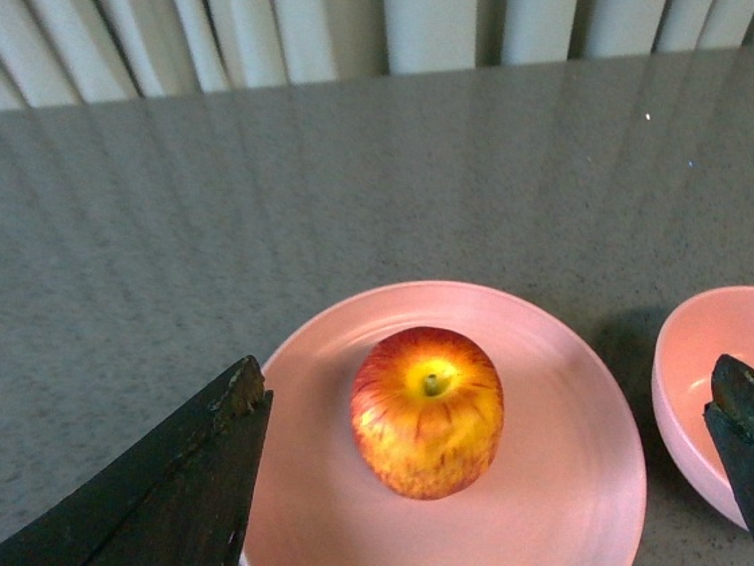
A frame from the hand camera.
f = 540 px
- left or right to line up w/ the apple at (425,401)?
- Going by the photo, left.
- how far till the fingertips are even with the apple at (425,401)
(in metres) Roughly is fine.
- 0.08 metres.
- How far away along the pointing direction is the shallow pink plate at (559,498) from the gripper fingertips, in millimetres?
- 84 millimetres more.
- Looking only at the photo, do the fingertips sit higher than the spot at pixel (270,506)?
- Yes.
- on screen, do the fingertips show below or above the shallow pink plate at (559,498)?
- In the photo, the fingertips are above the shallow pink plate at (559,498).
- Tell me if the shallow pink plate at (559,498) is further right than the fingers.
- yes
